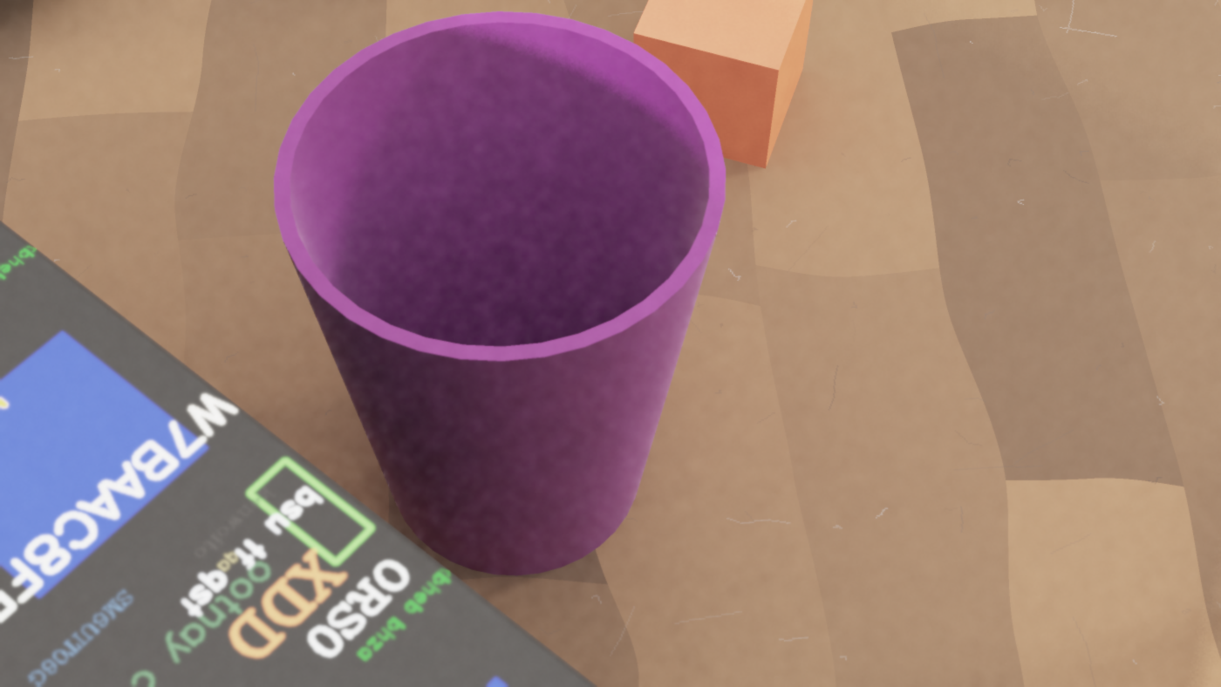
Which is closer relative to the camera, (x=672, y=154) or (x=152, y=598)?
(x=152, y=598)

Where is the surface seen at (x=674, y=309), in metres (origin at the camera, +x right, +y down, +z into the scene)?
(0.012, -0.006, 0.329)

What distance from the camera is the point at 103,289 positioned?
0.451 m

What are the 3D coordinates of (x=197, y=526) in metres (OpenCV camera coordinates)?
(-0.048, 0.021, 0.212)

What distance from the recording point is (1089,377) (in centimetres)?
44.1

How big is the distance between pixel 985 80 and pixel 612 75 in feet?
0.558

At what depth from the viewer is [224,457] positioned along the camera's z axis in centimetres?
21.7

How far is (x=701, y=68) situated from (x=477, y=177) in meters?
0.089

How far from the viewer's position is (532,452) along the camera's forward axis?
1.146 ft

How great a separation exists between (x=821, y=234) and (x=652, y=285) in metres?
0.092

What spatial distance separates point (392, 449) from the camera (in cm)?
36.7

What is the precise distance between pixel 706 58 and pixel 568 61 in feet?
0.306

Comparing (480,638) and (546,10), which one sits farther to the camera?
(546,10)

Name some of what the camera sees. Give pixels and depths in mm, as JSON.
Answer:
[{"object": "cube", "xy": [733, 63], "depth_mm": 449}]

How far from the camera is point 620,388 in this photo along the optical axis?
340mm

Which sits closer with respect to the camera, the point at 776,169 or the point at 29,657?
the point at 29,657

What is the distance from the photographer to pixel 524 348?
31.5 cm

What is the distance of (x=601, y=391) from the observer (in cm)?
33.6
